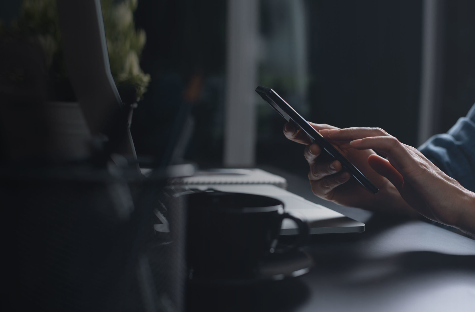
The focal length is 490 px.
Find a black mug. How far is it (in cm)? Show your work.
Location: (234, 234)
Edge pixels: (186, 246), (299, 219)
Span in the image = sqrt((299 - 186)**2 + (246 - 219)**2) = 116 px
Real span ~ 9.8 cm
Distance from the camera = focal length * real span / span in the image = 490 * 9.8 / 116 = 41.4 cm
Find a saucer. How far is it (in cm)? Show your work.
Location: (268, 270)
Edge pixels: (189, 282), (313, 261)
Span in the image = sqrt((313 - 189)**2 + (282 - 261)**2) = 126 px
Real span ~ 11.2 cm
Distance from the camera = focal length * real span / span in the image = 490 * 11.2 / 126 = 43.6 cm
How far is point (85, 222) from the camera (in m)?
0.334
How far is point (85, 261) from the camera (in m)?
0.337
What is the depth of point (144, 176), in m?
0.337
